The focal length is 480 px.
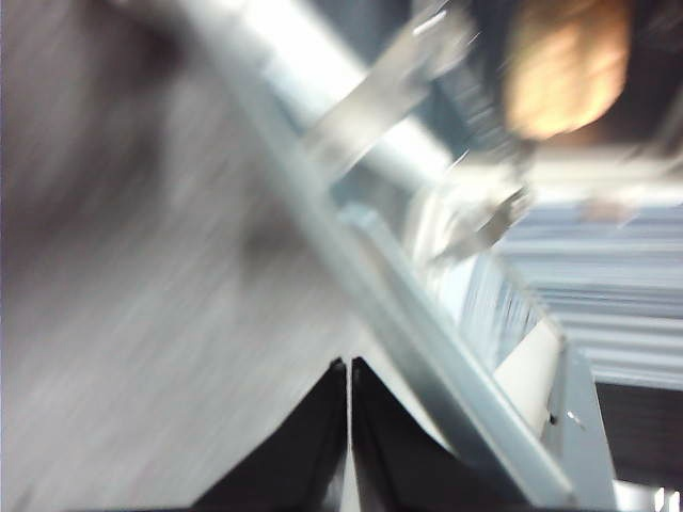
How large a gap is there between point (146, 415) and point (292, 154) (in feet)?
0.35

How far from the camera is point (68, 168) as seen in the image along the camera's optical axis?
14.6 cm

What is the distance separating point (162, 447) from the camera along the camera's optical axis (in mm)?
181

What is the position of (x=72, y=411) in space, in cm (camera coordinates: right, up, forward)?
(-8.4, -4.7, 14.8)

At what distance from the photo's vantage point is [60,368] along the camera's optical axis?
14.5cm

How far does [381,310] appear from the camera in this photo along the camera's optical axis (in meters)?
0.11

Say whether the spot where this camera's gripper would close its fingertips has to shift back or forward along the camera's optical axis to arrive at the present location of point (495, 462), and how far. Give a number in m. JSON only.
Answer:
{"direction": "back", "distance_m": 0.027}

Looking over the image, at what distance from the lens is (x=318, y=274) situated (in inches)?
11.29

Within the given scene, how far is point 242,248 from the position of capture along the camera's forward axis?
0.22 m

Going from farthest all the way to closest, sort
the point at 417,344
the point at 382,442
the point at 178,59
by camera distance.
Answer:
the point at 178,59 → the point at 417,344 → the point at 382,442

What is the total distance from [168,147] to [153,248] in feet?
0.12

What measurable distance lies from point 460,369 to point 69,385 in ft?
0.39

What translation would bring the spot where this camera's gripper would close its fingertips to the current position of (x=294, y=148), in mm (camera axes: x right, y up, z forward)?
(-18, 63, 26)

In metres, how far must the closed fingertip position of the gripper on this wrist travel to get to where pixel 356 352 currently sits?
0.22

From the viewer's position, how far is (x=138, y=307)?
0.17 metres

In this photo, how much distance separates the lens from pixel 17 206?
13.3cm

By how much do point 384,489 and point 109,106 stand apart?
0.15 metres

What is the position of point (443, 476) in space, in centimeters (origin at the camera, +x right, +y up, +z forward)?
(1.4, -3.2, 7.1)

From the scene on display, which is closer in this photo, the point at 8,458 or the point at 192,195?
the point at 8,458

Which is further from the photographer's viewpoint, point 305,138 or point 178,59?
point 178,59

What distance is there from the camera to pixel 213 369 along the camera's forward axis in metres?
0.21

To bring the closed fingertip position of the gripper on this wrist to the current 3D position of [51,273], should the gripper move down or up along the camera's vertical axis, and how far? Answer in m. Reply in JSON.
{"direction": "up", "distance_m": 0.025}

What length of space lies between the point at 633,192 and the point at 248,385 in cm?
27.6

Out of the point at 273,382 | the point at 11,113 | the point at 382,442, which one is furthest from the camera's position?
the point at 273,382

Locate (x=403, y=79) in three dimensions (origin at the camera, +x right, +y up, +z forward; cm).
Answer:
(1.9, 6.3, 17.3)

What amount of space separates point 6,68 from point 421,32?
0.444 feet

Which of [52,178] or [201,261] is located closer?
[52,178]
